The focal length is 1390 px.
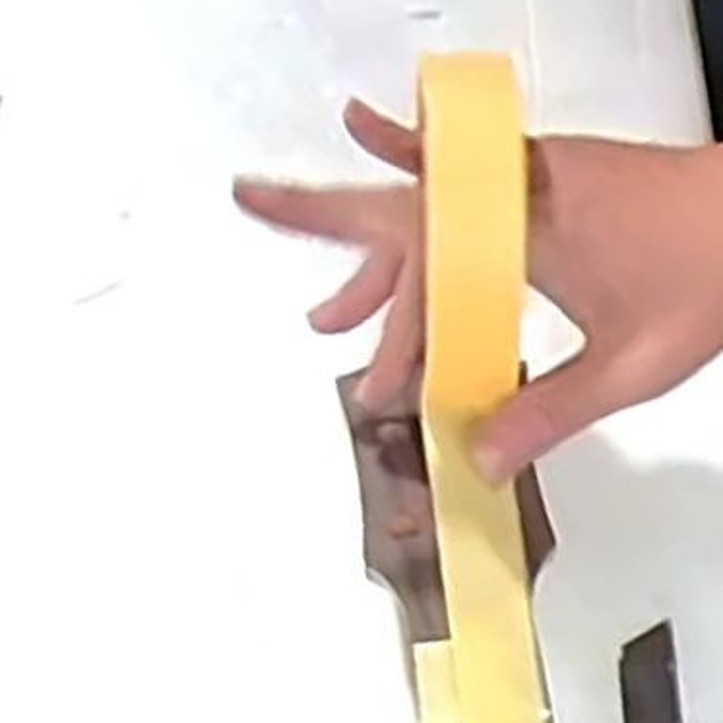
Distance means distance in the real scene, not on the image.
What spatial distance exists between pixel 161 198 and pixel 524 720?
0.861 ft

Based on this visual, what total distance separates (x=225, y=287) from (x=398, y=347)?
0.461 ft

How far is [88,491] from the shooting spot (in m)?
0.507

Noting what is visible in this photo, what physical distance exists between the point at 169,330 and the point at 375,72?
0.134 meters

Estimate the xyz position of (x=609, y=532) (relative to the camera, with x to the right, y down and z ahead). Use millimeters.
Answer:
(80, 55, 444)

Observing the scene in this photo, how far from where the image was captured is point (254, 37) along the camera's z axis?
0.569 meters

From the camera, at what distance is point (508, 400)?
1.256 ft

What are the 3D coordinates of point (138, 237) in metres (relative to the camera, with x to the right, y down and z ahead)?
(-0.083, -0.046, 0.532)

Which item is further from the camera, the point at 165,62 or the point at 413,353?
the point at 165,62

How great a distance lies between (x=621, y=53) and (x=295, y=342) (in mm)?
176

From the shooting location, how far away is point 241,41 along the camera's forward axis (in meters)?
0.566

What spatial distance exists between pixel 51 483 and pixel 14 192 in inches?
4.39

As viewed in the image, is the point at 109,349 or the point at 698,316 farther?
the point at 109,349

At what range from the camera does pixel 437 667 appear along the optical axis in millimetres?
368

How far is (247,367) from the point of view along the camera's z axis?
0.536 meters

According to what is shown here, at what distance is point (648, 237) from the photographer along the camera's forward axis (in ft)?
1.200

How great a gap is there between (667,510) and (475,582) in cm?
10.0

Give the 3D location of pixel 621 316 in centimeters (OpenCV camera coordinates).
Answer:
(6.9, -1.2, 36.8)

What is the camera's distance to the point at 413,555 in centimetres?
40.3

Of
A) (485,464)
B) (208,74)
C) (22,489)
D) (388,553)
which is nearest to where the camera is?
(485,464)

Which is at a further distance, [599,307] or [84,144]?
[84,144]

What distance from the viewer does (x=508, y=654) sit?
368 millimetres

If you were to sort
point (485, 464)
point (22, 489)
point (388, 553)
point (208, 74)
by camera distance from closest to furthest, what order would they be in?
1. point (485, 464)
2. point (388, 553)
3. point (22, 489)
4. point (208, 74)
